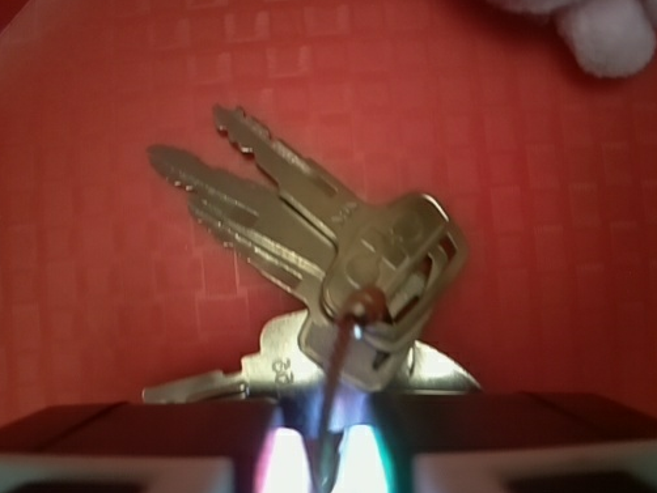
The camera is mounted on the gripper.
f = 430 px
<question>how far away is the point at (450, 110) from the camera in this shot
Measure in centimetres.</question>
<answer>8.6</answer>
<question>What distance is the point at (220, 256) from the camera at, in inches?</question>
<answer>3.3</answer>
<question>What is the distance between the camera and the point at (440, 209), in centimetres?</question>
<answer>8.1</answer>
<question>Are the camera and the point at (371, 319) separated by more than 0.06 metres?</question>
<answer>yes</answer>
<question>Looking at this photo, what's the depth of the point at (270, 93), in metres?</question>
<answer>0.085</answer>
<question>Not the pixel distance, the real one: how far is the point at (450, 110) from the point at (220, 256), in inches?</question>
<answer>2.1</answer>
